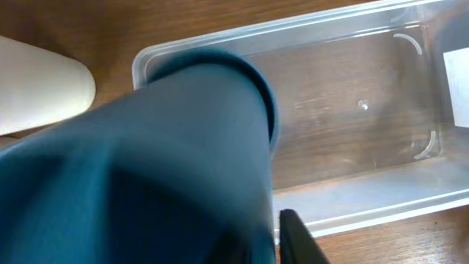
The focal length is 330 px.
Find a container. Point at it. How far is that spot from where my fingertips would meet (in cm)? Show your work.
Where the fingertips would meet: at (264, 226), depth ≈ 9.5 cm
Container: at (399, 147), depth ≈ 37.6 cm
Ahead = object depth - fingertip depth = 37.6 - 9.5 = 28.1 cm
Right of the fingertips ≈ 15.4 cm
Down from the fingertips ≈ 0.8 cm
Total distance = √(ahead² + right² + down²) = √(28.1² + 15.4² + 0.8²) = 32.1 cm
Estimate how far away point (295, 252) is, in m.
0.068
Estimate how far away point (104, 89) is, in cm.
36.6
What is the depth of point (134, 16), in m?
0.363
